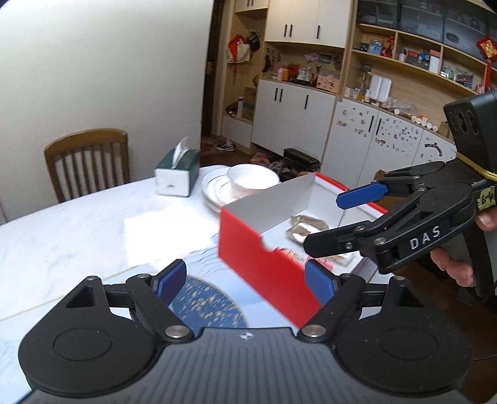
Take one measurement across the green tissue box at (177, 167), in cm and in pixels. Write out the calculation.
True size ~ 13.4 cm
Edges: (175, 196), (179, 142)
Size in the image = sqrt((179 - 175)**2 + (196 - 142)**2) = 54 px
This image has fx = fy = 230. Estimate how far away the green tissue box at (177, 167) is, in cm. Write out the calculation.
Depth = focal length * true size / size in the image = 230 * 13.4 / 54 = 57.1 cm
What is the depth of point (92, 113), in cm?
88.1
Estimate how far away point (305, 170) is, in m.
2.181
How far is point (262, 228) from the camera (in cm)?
47.6
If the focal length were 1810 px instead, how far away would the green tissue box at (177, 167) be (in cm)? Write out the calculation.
Depth = focal length * true size / size in the image = 1810 * 13.4 / 54 = 449.1 cm
